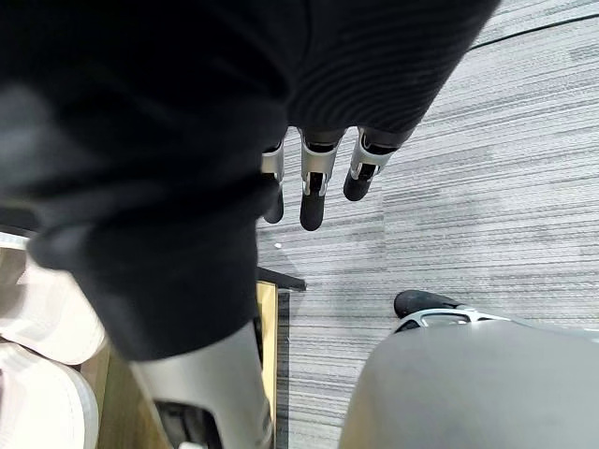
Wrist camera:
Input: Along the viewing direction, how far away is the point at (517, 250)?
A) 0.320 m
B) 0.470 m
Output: B
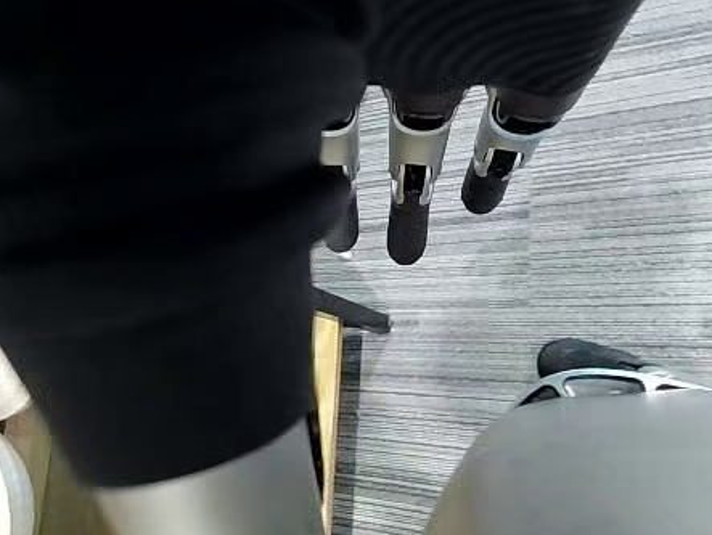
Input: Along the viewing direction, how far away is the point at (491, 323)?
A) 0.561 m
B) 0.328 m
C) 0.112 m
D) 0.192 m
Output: A
